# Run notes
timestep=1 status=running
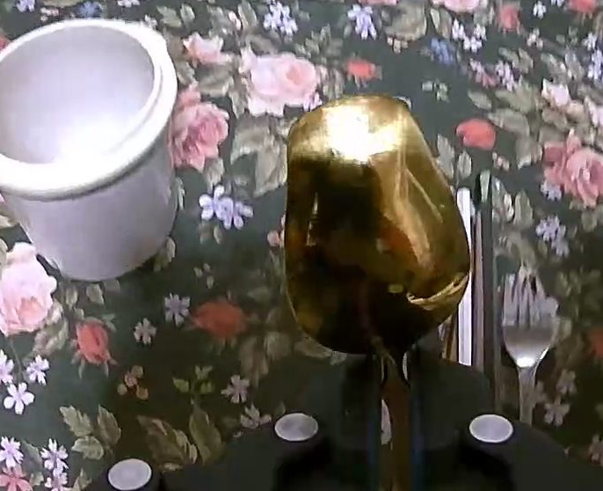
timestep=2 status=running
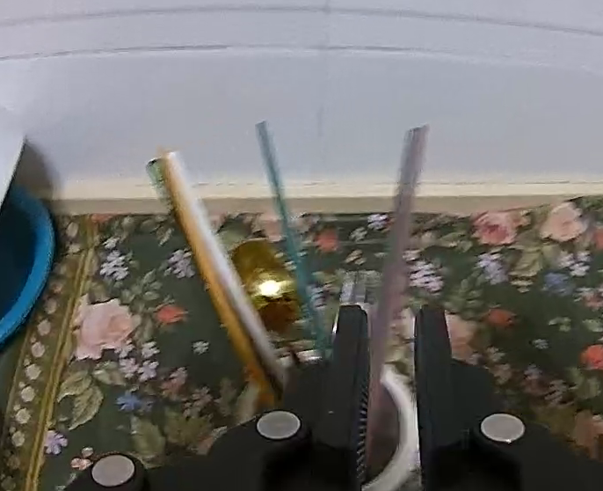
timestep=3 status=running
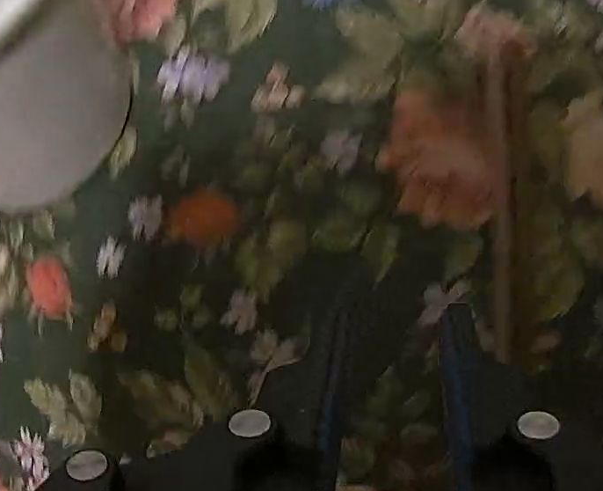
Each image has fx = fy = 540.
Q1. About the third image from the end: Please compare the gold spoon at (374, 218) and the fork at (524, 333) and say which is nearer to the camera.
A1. The gold spoon

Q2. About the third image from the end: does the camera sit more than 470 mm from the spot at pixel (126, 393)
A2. No

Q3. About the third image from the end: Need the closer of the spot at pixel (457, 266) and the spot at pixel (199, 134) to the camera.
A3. The spot at pixel (457, 266)

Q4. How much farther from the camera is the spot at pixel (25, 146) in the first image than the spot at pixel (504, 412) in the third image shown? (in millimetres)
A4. 136 mm

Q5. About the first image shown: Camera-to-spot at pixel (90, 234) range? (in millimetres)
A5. 219 mm

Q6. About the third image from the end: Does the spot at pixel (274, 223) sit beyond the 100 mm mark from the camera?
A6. Yes

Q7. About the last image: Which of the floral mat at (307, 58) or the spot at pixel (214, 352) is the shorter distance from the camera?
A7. The spot at pixel (214, 352)

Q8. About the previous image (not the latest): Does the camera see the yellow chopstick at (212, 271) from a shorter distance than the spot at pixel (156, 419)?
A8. Yes

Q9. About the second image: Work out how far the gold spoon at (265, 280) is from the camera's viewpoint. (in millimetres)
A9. 281 mm

